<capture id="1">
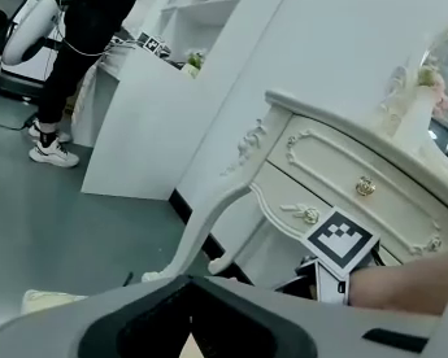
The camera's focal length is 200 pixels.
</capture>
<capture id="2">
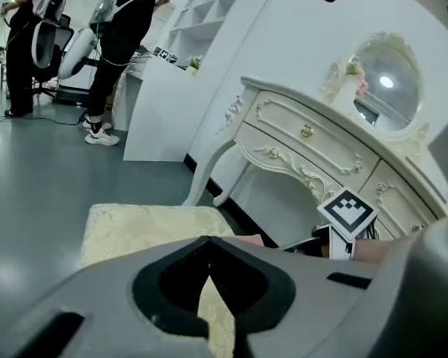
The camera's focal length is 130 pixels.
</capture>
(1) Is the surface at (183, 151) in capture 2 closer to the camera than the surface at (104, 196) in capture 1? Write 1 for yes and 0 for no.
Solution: 0
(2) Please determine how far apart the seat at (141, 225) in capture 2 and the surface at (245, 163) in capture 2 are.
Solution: ~715 mm.
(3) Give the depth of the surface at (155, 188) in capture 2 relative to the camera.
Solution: ~813 mm.
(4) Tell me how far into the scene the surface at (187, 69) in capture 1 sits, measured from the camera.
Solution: ~997 mm.
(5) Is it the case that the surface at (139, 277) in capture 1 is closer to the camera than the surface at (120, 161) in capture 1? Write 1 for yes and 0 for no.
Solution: 1
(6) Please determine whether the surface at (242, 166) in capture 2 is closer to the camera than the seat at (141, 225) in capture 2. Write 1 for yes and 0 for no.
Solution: 0
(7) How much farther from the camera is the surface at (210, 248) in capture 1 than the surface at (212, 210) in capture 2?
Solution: 737 mm.
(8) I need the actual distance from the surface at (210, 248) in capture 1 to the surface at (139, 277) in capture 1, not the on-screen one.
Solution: ~442 mm.
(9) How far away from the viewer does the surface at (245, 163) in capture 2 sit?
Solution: ~814 mm.
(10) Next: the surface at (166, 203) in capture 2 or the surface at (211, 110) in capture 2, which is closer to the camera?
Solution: The surface at (166, 203) in capture 2.
